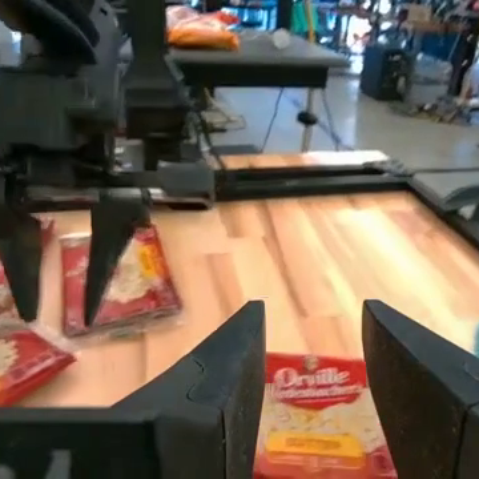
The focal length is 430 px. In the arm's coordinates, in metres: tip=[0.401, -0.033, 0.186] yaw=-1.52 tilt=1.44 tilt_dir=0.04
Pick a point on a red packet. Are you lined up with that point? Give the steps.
Red packet: pixel (140, 298)
Spot straight below the gripper: below the picture
Gap right in the picture ≈ -0.129 m
Gap up in the picture ≈ 0.237 m
Picture right, in the arm's axes = (cos(yaw), sin(yaw)) = (cos(-1.52), sin(-1.52)) = (0.051, -0.999)
Picture up, in the arm's axes = (-sin(yaw), cos(yaw)) = (0.999, 0.051)
Move = gap right × picture right + gap up × picture up = -0.129 × (0.051, -0.999) + 0.237 × (0.999, 0.051) = (0.230, 0.141) m
Target = tip + move = (0.401, -0.033) + (0.230, 0.141) = (0.631, 0.108) m
Distance to move = √(0.230² + 0.141²) = 0.270 m
Lined up (within 0.02 m)? 0.270 ≥ 0.02, so no
